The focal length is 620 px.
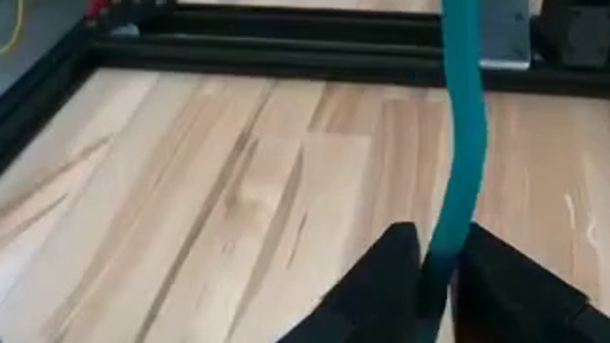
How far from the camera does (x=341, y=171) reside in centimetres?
37.5

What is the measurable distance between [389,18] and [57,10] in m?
2.302

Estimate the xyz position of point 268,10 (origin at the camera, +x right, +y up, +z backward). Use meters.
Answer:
(-0.029, 0.132, -0.503)

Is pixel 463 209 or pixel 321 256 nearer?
pixel 463 209

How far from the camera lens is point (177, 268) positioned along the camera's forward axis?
33.4cm

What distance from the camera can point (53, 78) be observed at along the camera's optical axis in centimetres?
46.4

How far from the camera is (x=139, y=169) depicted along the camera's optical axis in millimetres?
398

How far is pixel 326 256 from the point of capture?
328mm

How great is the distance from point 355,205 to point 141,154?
149 mm

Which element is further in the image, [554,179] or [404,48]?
[404,48]

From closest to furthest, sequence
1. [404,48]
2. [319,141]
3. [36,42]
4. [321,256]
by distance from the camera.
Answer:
[321,256] < [319,141] < [404,48] < [36,42]

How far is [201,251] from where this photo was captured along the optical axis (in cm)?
34.1

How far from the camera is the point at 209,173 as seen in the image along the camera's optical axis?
15.26 inches

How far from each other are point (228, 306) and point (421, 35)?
0.252 meters

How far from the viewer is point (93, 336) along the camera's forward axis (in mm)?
309

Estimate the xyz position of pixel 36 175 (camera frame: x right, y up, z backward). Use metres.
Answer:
(-0.168, -0.002, -0.405)

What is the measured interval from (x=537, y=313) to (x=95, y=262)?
31.1 centimetres

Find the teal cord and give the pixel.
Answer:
(461, 46)
